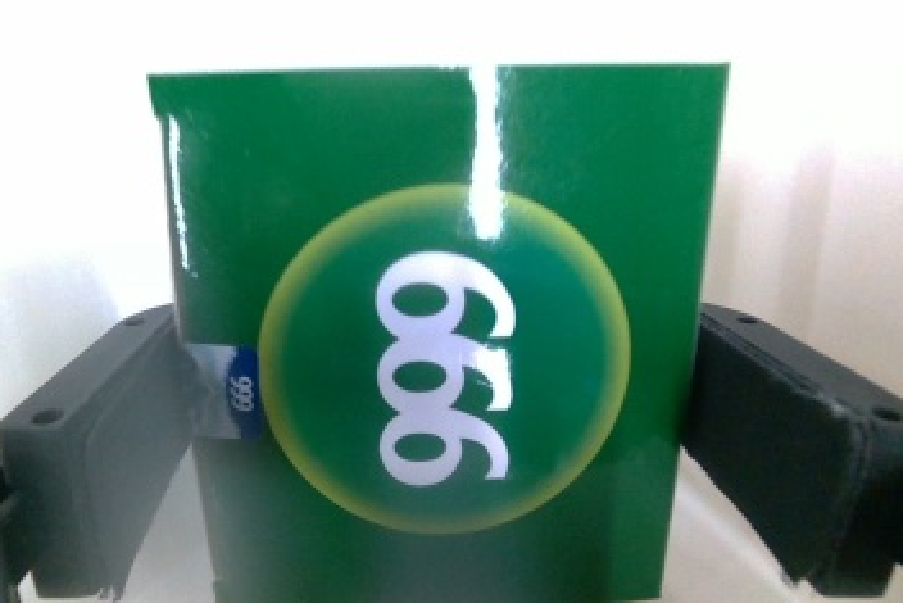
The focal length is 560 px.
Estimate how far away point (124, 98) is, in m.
0.144
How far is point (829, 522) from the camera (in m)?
0.064
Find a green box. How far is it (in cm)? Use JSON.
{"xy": [439, 219], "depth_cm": 7.0}
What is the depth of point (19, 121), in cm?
14.7
